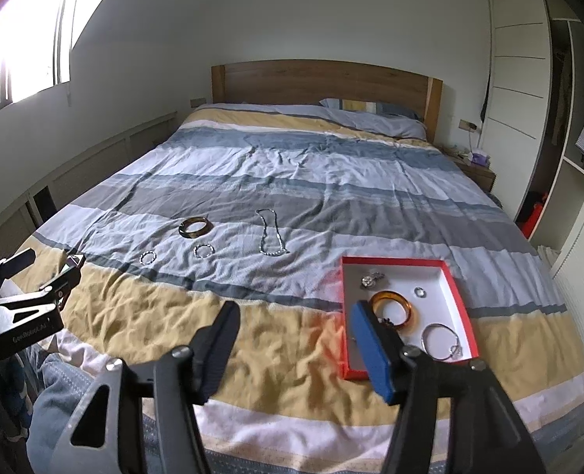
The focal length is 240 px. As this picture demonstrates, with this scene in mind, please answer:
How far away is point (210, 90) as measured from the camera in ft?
5.75

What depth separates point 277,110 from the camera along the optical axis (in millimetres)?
1466

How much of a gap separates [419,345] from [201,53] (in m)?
2.38

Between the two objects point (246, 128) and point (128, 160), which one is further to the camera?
point (128, 160)

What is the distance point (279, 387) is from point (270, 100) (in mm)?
1923

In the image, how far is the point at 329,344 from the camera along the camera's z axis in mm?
315

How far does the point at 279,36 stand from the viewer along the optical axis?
139.8 centimetres

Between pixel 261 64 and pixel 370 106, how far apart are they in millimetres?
916

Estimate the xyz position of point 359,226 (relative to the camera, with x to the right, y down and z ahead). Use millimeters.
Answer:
(157, -26, 541)

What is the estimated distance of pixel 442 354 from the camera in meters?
0.28

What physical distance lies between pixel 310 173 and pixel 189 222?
43.6 centimetres

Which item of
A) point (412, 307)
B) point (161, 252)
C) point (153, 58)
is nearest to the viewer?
point (412, 307)

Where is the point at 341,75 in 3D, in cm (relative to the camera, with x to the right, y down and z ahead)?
(36.7, -122.0, 148.5)

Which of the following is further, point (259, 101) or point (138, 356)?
point (259, 101)

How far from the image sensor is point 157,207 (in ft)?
1.97

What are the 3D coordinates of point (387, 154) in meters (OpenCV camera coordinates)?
(0.451, -0.394, 1.030)

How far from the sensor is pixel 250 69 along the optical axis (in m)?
1.57

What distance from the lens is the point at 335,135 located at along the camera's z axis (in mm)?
1243

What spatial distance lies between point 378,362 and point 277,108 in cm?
168.7

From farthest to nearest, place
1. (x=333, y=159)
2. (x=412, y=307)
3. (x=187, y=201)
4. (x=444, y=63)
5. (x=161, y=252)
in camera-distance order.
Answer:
(x=444, y=63)
(x=333, y=159)
(x=187, y=201)
(x=161, y=252)
(x=412, y=307)

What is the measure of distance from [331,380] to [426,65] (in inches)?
82.76

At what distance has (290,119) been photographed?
1385mm

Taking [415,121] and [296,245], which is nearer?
[296,245]
